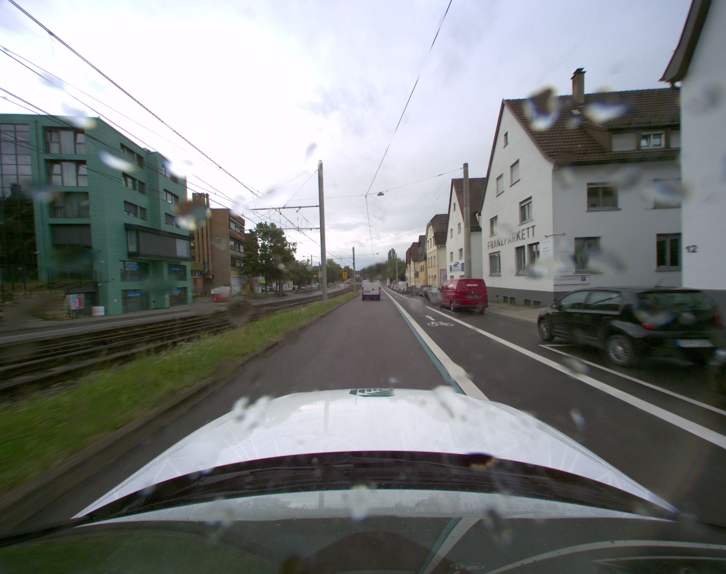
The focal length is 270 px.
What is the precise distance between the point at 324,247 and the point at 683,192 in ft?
56.5

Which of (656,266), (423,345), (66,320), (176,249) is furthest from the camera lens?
(176,249)

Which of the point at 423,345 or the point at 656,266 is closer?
the point at 423,345

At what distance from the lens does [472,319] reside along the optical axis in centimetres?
1200

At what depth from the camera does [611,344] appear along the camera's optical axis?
5.30 metres

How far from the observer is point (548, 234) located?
1453 centimetres

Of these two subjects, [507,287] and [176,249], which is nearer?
[507,287]

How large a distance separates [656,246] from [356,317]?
15.6 metres

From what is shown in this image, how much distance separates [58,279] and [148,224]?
11.0 meters

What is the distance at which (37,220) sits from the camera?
2451cm

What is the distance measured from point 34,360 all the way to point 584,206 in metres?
20.9

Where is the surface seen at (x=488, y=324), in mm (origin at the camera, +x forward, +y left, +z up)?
(10374, -4583, -1490)

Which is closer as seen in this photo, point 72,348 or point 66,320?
point 72,348

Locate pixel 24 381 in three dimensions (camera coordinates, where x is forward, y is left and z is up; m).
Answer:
(4.29, 5.43, -1.50)

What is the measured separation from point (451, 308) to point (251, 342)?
39.6ft

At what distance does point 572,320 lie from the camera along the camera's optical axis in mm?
6377

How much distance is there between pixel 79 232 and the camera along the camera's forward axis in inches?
992

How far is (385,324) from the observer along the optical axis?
11.0 meters

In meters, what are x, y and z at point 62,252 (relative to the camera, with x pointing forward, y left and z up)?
(24.81, 27.96, 2.92)

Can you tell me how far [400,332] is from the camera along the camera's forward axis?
8.99 metres

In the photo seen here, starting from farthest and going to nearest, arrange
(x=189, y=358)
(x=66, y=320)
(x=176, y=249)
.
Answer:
(x=176, y=249) → (x=66, y=320) → (x=189, y=358)

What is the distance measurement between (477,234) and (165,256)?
34716mm

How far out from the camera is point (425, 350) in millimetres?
6532
